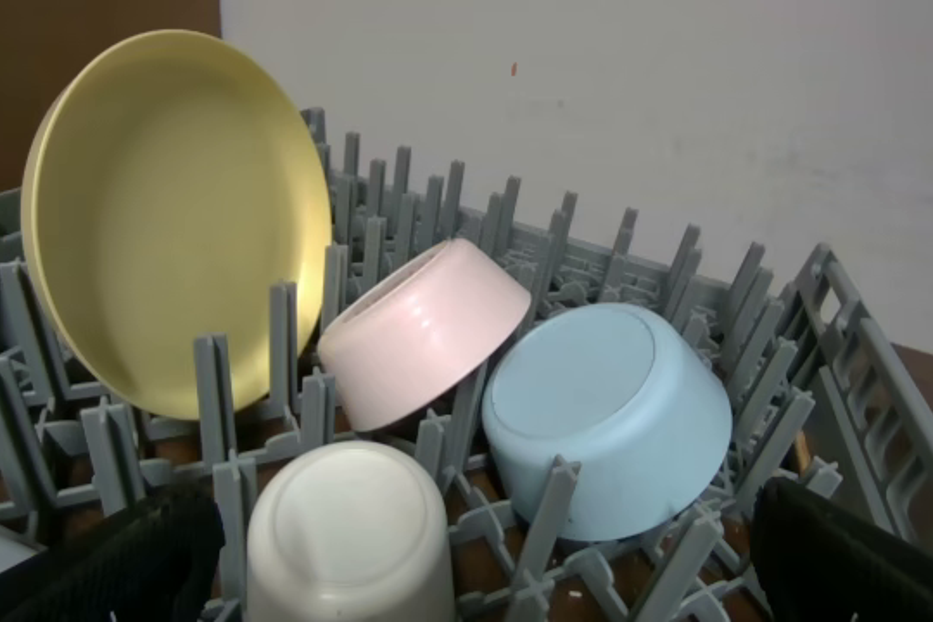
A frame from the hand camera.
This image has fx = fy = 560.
Query: How far ahead, along the approach direction, is the round yellow plate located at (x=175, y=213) from the gripper fingers?
Result: 19.6 centimetres.
Query: I'm aiming for the round yellow plate: left or right from here?
Result: Left.
